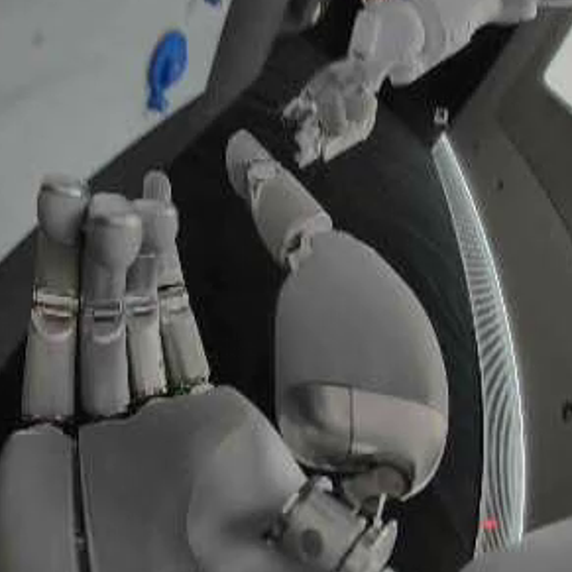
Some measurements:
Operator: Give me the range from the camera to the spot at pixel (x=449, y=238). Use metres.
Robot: Somewhere near 1.816 metres.
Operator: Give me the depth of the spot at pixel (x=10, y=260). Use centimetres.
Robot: The camera is 14.6 centimetres from the spot at pixel (x=10, y=260).
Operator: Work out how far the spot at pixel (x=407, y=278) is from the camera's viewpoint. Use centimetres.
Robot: It's roughly 129.1 centimetres from the lens.
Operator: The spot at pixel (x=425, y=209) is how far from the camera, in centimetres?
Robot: Close to 178.0 centimetres.
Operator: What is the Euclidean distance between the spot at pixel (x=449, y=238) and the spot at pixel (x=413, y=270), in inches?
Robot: About 29.2 inches.
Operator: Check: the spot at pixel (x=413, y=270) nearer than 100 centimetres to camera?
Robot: No.
